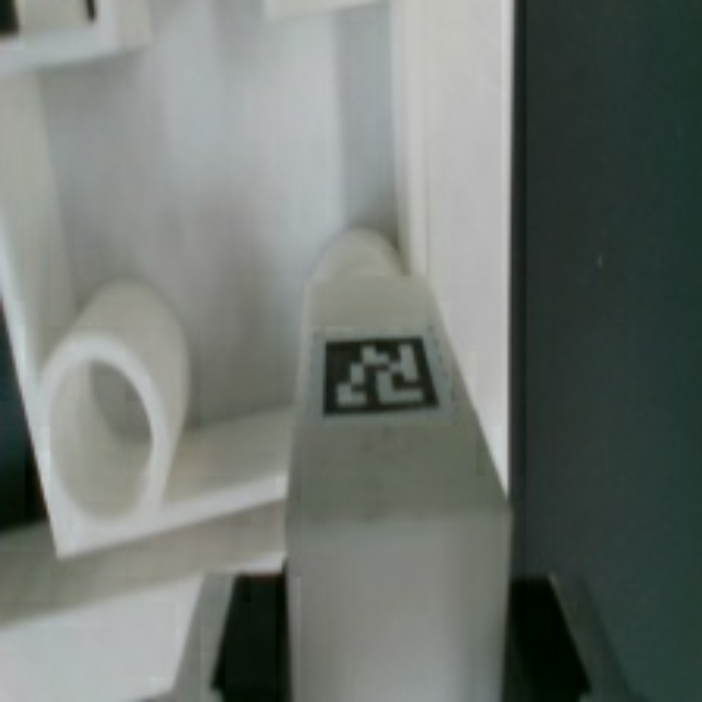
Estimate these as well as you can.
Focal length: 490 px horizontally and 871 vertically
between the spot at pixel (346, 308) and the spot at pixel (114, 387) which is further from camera The spot at pixel (114, 387)
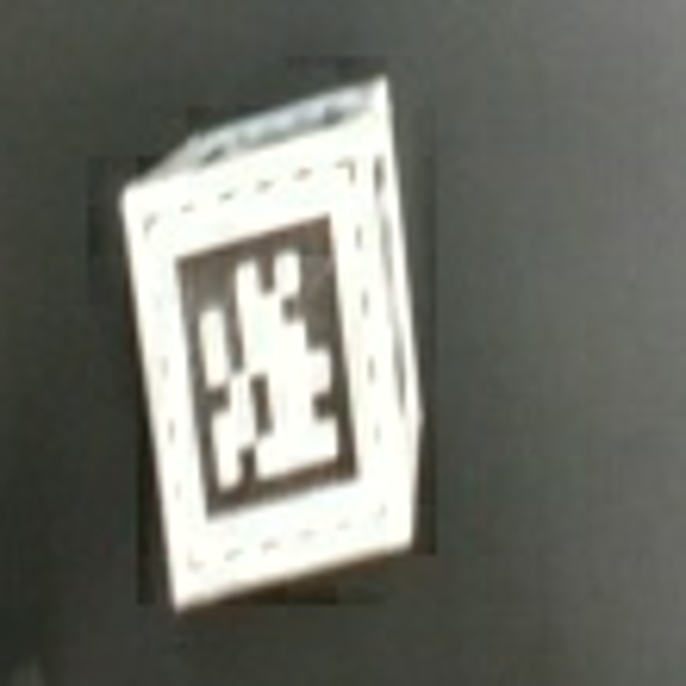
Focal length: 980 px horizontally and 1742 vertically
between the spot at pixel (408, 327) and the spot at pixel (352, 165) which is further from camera The spot at pixel (408, 327)
